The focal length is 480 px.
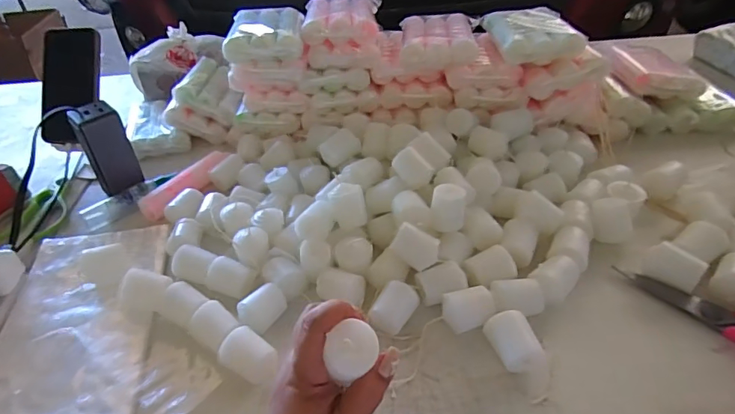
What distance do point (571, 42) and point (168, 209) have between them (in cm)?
56.0

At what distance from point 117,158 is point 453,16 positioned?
0.533 m

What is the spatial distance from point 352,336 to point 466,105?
462mm

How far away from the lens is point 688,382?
42.2 cm

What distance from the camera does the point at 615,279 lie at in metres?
0.504

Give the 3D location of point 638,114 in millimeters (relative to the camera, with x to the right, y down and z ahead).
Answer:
(380, -130, 695)

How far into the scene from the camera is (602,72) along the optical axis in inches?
24.64

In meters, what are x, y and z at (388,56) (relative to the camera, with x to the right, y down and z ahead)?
(0.029, -0.224, 0.709)

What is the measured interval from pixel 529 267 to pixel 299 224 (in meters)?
0.246

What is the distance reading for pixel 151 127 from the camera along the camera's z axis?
2.451 ft

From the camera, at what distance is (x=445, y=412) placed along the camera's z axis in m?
0.406

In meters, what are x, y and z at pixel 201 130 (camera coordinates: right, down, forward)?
(-0.259, -0.119, 0.724)

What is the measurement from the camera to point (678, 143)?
2.303 ft

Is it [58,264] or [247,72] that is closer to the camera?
[58,264]

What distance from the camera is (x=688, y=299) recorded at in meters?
0.481

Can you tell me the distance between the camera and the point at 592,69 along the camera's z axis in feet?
2.045

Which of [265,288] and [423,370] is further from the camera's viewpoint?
[265,288]

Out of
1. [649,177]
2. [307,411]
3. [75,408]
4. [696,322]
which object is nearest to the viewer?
[307,411]

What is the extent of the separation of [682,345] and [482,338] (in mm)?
172

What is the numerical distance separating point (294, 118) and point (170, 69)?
31.1 cm

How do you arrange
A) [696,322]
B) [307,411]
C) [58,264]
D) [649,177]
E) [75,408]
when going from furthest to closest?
[649,177] → [58,264] → [696,322] → [75,408] → [307,411]

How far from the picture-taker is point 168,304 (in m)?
0.473
